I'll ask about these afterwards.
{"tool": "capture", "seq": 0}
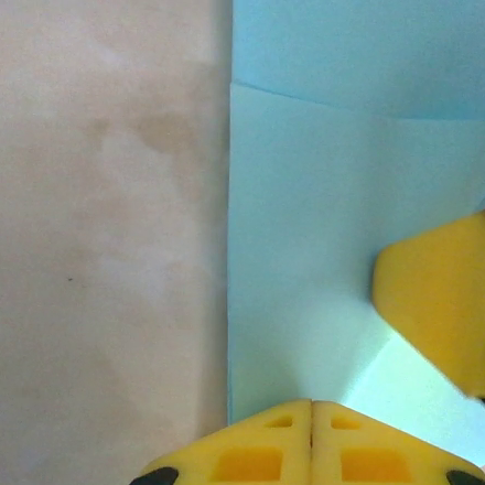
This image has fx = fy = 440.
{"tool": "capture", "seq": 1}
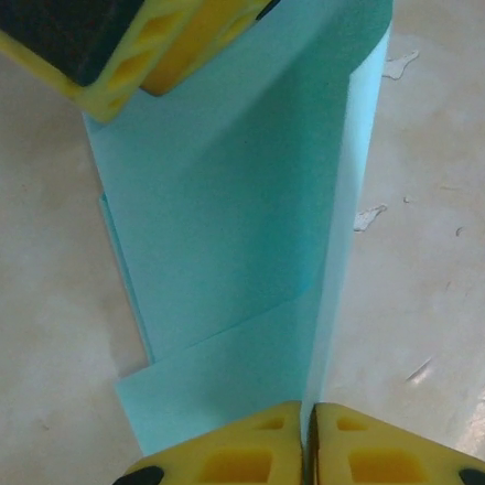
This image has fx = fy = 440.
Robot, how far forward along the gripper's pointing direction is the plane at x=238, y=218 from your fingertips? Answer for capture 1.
3.7 centimetres
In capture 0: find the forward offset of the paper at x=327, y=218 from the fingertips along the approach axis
2.1 centimetres
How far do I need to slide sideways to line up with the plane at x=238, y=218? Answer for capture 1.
left 1.9 centimetres
